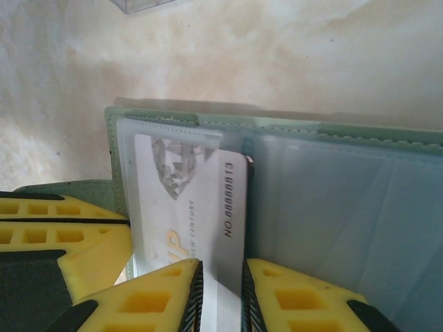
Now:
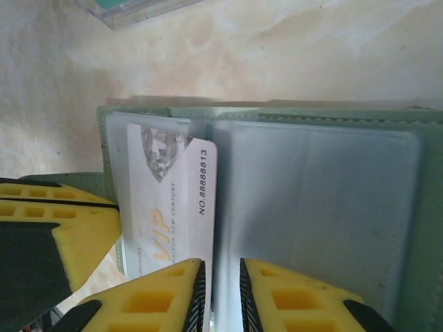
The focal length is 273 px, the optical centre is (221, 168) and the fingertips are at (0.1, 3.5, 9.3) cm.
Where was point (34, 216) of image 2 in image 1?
[35, 241]
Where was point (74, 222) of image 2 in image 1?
[81, 247]
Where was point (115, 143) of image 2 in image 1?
[125, 152]
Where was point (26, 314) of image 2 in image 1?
out of view
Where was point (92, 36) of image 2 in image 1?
[100, 21]
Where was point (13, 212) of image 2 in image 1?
[11, 238]
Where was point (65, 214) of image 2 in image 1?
[71, 236]
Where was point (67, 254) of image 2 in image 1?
[75, 285]
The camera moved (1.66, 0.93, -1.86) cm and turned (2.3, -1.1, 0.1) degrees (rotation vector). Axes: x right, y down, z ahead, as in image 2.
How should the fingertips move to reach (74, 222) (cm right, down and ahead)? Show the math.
Same point in image 1: (81, 247)
Lens distortion: small
Corrected for the turn = (81, 247) rotated by (-2.3, 1.1, -0.1) degrees = (86, 258)
Shift in y = 258 - 222 = 36 px
Pixels from centre = 258 - 168 = 90 px
Depth = (focal length × move down - pixels from centre × move ahead) / shift = (273 × 0.93 - 90 × (-1.86)) / 36 = (253.89 - (-167.4)) / 36 = 421.29 / 36 = 11.7 cm
Right of the camera = (x - centre x) × depth / focal length = (74 - 221) × 11.7 / 273 = -6.3 cm
Down from the camera = (y - centre y) × depth / focal length = (222 - 168) × 11.7 / 273 = 2.3 cm
From the fingertips = (right, down, depth) - fingertips = (-6.3, 2.3, 11.7) - (0.1, 3.5, 9.3) = (-6.4, -1.2, 2.4) cm
Would the fingertips close on that exact spot? no
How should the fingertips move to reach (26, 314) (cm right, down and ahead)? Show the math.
Same point in image 1: out of view, so can't triangulate
Estimated depth ≈ 11.7 cm
Right of the camera = (x - centre x) × depth / focal length = (26 - 221) × 11.7 / 273 = -8.4 cm
Down from the camera = (y - centre y) × depth / focal length = (314 - 168) × 11.7 / 273 = 6.3 cm
From the fingertips = (right, down, depth) - fingertips = (-8.4, 6.3, 11.7) - (0.1, 3.5, 9.3) = (-8.5, 2.8, 2.4) cm
Would the fingertips close on that exact spot? no
